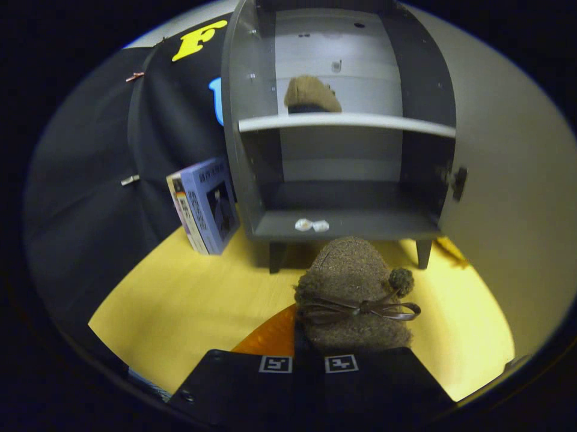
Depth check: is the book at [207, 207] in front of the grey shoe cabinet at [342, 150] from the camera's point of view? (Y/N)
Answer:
Y.
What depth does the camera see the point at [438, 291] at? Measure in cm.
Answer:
~27.5 cm.
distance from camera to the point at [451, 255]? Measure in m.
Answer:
~0.358 m.
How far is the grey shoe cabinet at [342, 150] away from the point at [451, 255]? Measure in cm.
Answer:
~44.0 cm.
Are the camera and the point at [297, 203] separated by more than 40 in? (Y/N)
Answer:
N.
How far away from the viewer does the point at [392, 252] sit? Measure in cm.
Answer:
~41.3 cm.
